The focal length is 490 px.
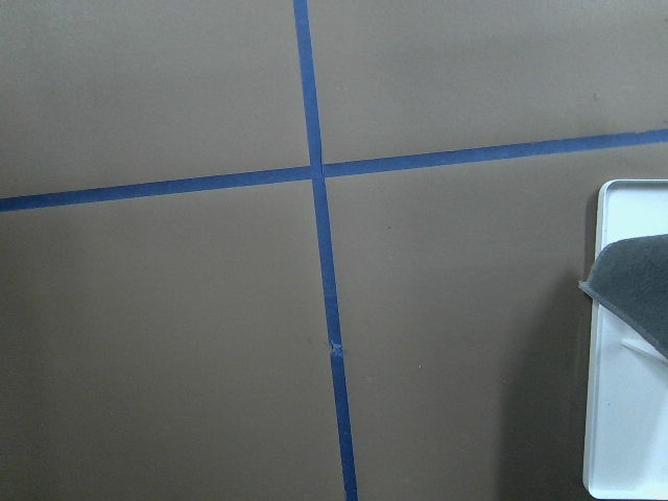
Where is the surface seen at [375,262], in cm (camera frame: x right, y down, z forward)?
(3.1, 0.7, 36.5)

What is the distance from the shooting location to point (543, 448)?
0.374 m

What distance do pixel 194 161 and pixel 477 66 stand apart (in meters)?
0.218

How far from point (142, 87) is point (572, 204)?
32.8 cm

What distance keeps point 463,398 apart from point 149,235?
27.0 centimetres

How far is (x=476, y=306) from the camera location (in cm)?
36.6

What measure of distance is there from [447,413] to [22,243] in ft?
1.154

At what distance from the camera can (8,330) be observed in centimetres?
37.8

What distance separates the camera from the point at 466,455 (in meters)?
0.377

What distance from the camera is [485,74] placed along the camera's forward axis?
0.350 metres

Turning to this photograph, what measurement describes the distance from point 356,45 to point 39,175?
257mm

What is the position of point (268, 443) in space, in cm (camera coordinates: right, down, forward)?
(-5.2, 14.9, 38.1)

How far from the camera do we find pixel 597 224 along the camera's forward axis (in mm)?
358

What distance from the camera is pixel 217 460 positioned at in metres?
0.383

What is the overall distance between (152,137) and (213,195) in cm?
6.2

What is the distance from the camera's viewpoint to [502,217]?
1.179 feet

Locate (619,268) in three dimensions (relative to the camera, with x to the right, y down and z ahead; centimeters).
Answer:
(18.9, 1.0, 32.2)

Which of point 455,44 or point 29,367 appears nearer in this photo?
point 455,44

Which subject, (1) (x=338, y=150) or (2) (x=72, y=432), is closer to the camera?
(1) (x=338, y=150)

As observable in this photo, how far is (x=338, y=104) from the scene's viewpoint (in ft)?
1.165
